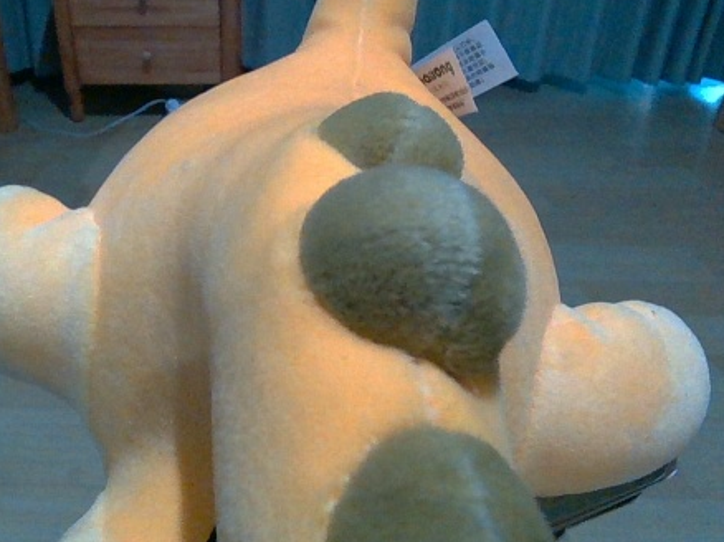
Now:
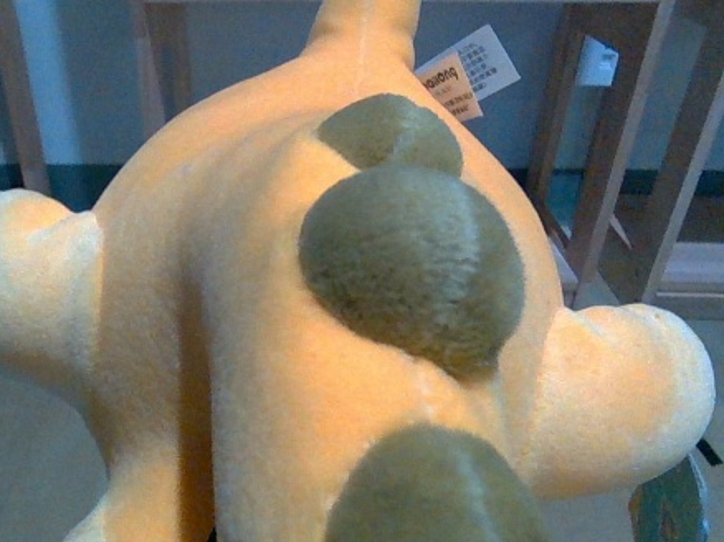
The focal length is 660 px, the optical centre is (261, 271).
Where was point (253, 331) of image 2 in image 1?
moved
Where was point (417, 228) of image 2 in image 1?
moved
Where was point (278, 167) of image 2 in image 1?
moved
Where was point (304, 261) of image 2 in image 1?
moved
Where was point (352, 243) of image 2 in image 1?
moved
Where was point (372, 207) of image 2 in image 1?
moved
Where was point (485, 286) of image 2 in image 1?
moved
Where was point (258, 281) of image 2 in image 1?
moved
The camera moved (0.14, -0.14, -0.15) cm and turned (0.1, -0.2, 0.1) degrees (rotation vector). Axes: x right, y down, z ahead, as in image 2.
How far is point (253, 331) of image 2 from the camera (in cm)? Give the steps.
In image 1: it moved, so can't triangulate
Estimated depth ≈ 7.1 cm
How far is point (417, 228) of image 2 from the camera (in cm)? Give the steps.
In image 1: it moved, so can't triangulate
Estimated depth ≈ 6.4 cm
